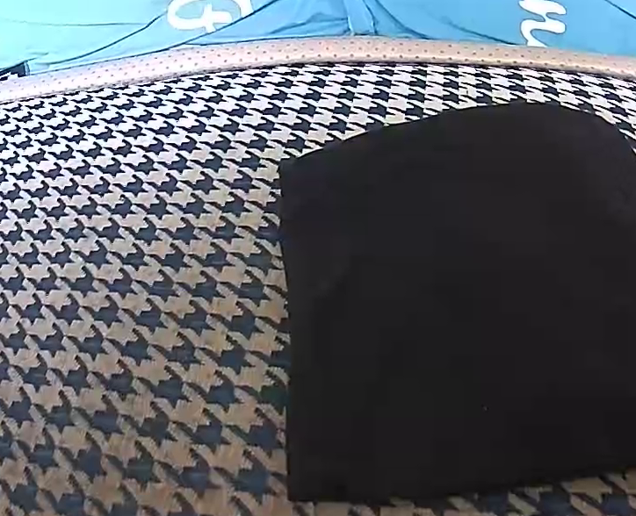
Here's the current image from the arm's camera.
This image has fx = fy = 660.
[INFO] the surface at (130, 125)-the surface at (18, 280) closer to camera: The surface at (18, 280).
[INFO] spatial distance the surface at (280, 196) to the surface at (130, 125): 6.4in.
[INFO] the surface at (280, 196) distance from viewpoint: 15.2in.
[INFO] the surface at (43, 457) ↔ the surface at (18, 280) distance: 5.5in.
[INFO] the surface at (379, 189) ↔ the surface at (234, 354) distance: 4.4in.
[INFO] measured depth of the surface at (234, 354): 11.8in.
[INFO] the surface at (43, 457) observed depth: 10.2in.
